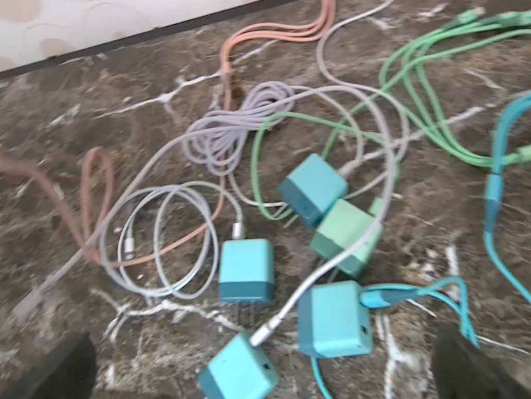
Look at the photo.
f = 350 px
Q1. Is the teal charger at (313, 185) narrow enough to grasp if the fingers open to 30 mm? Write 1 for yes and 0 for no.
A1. 0

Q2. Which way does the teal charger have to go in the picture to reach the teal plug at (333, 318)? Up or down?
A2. down

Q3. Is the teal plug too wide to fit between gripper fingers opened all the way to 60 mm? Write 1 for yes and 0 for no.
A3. 0

